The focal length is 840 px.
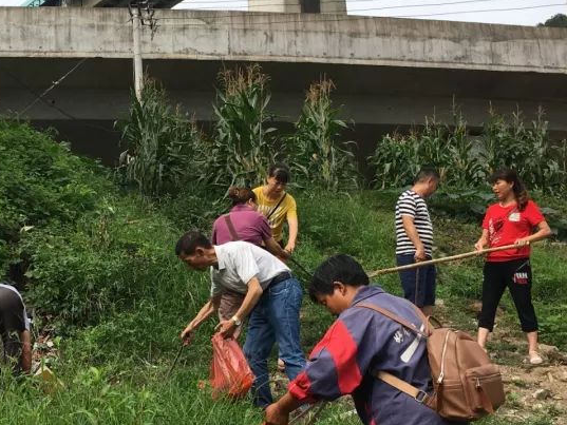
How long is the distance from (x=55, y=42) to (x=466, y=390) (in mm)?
12788

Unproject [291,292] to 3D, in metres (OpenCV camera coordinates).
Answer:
(0.05, 0.52, 5.43)

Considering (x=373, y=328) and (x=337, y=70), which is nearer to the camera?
(x=373, y=328)

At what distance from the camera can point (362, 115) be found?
1700cm

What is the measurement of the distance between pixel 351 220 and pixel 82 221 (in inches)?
166

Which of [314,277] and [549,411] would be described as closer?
[314,277]

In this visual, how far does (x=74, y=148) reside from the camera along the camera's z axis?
655 inches

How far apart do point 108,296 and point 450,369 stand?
4.68 meters

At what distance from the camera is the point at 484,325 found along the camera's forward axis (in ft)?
25.0

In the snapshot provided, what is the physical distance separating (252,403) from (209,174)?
312 inches

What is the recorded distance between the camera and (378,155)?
15.2 metres

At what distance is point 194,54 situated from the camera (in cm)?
1480

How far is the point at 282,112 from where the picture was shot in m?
16.6

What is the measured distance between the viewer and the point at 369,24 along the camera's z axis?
15822 millimetres

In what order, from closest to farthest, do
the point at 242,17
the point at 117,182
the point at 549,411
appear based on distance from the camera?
the point at 549,411, the point at 117,182, the point at 242,17

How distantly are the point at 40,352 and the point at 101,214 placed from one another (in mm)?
2521

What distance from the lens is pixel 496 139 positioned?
15.6 m

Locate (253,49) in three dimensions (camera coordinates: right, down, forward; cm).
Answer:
(-54, -287, 1514)

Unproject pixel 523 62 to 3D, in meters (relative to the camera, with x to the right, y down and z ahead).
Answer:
(4.45, -2.78, 16.64)

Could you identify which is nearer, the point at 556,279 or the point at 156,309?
the point at 156,309

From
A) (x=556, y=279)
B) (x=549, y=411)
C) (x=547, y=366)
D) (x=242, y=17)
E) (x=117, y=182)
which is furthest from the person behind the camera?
(x=242, y=17)

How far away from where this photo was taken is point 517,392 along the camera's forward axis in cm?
691

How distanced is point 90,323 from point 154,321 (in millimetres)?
556
